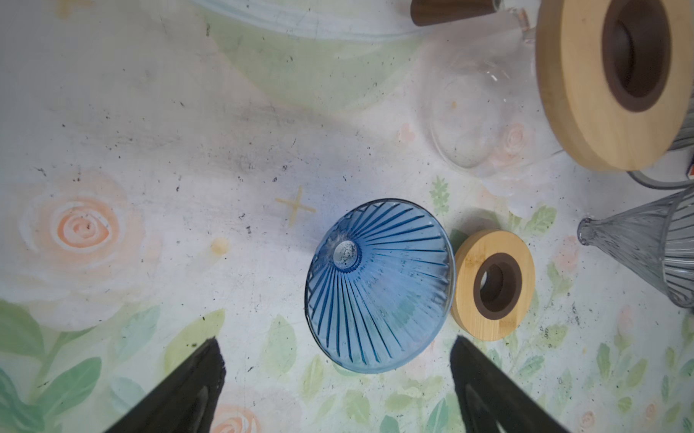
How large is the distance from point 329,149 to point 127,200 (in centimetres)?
14.6

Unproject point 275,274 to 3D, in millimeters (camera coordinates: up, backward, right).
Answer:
(-43, -206, -57)

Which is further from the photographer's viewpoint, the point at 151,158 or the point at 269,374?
the point at 269,374

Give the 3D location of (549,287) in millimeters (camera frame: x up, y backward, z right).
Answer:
(-78, -318, 241)

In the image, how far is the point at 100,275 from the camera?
16.6cm

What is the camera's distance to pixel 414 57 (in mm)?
232

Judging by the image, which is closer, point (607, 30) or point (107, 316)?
point (607, 30)

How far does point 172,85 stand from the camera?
170mm

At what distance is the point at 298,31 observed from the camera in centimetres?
19.5

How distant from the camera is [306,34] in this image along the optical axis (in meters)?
0.198

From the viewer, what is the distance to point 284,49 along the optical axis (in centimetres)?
19.3

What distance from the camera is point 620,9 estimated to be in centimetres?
13.1

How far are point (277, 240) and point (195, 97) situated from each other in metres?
0.113

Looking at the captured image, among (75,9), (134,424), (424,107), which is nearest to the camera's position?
(134,424)

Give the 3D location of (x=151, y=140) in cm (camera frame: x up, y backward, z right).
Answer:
(4.8, -16.9, -13.3)

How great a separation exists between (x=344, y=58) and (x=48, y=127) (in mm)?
204

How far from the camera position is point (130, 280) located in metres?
0.173

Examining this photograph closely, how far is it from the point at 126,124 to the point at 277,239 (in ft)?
0.404

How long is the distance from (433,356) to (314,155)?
0.720 ft

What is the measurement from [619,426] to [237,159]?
60.2cm

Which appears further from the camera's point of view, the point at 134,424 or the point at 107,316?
the point at 107,316

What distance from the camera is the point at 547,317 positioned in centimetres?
32.1

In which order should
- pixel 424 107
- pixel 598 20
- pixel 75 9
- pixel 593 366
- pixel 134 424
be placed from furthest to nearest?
pixel 593 366, pixel 424 107, pixel 75 9, pixel 598 20, pixel 134 424
